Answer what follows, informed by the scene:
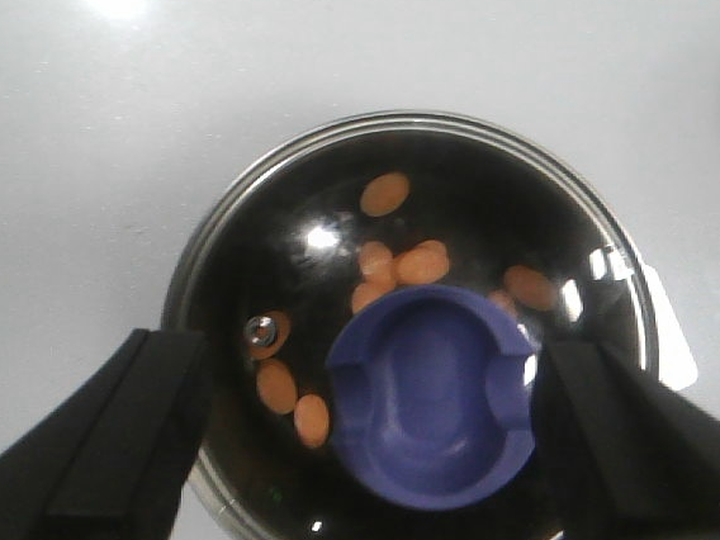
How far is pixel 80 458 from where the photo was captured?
0.260 feet

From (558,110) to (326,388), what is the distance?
6.88 inches

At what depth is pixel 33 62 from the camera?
290 mm

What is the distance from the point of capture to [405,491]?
0.17 m

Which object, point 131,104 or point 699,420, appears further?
point 131,104

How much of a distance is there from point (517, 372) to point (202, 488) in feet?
0.37

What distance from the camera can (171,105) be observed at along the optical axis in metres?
0.29

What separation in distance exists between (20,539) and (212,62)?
0.26 metres

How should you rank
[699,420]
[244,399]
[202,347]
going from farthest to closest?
[244,399], [202,347], [699,420]

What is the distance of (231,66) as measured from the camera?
0.29 meters

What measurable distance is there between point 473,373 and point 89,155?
218 mm

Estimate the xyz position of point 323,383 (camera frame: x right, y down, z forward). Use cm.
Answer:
(-1.7, 5.3, 29.6)

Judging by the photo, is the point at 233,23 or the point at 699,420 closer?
the point at 699,420

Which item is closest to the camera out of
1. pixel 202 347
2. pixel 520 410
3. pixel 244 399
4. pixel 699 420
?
pixel 699 420

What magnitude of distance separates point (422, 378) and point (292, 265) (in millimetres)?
135

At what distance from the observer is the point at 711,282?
0.31 metres

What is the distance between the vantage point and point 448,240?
286 mm

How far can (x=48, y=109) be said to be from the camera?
29.1 centimetres

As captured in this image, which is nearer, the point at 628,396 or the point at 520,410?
the point at 628,396

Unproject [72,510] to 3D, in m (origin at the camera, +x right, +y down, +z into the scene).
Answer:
(-0.032, 0.027, 0.072)

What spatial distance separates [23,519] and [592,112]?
0.962ft

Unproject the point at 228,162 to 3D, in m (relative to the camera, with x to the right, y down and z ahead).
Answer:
(-0.063, -0.051, 0.297)

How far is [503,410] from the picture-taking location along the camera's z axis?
0.539 ft
